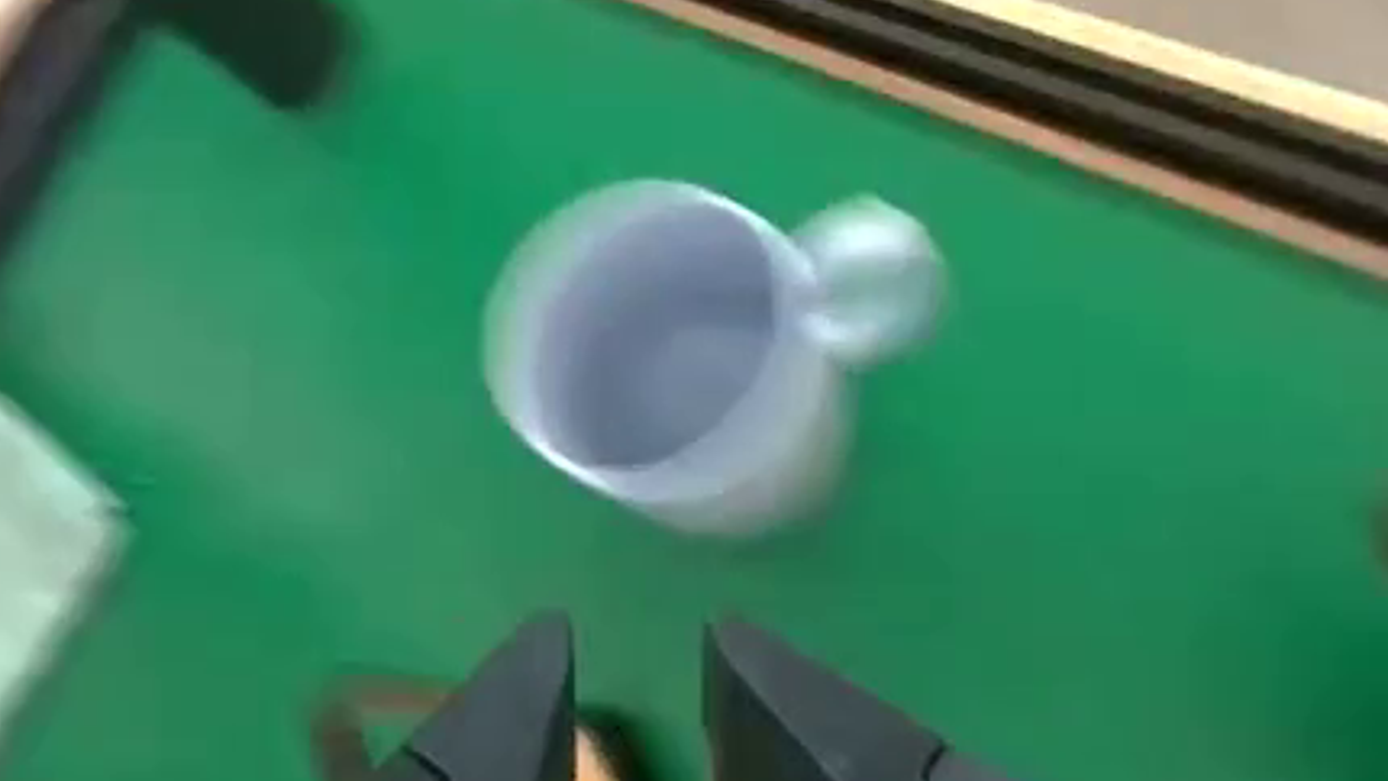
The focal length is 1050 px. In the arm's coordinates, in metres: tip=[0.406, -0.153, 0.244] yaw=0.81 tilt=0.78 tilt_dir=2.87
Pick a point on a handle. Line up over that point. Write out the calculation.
Handle: pixel (879, 275)
Going straight down, the gripper lands at: (943, 765)
Error right in the picture ≈ -0.004 m
Error up in the picture ≈ 0.172 m
Picture right, in the arm's axes = (cos(yaw), sin(yaw)) = (cos(0.81), sin(0.81)) = (0.689, 0.724)
Picture up, in the arm's axes = (-sin(yaw), cos(yaw)) = (-0.724, 0.689)
Move = error right * picture right + error up * picture up = -0.004 * (0.689, 0.724) + 0.172 * (-0.724, 0.689) = (-0.127, 0.116) m
Goal = tip + move = (0.406, -0.153) + (-0.127, 0.116) = (0.279, -0.037) m
Length of the move = sqrt((-0.127)^2 + 0.116^2) = 0.172 m
Lined up before the move (within 0.02 m)? 0.172 >= 0.02, so no
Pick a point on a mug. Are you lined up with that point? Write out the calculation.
Mug: pixel (737, 324)
Going straight down, the gripper lands at: (943, 765)
Error right in the picture ≈ -0.050 m
Error up in the picture ≈ 0.150 m
Picture right, in the arm's axes = (cos(yaw), sin(yaw)) = (cos(0.81), sin(0.81)) = (0.689, 0.724)
Picture up, in the arm's axes = (-sin(yaw), cos(yaw)) = (-0.724, 0.689)
Move = error right * picture right + error up * picture up = -0.050 * (0.689, 0.724) + 0.150 * (-0.724, 0.689) = (-0.143, 0.067) m
Goal = tip + move = (0.406, -0.153) + (-0.143, 0.067) = (0.263, -0.086) m
Length of the move = sqrt((-0.143)^2 + 0.067^2) = 0.158 m
Lined up (within 0.02 m)? 0.158 >= 0.02, so no
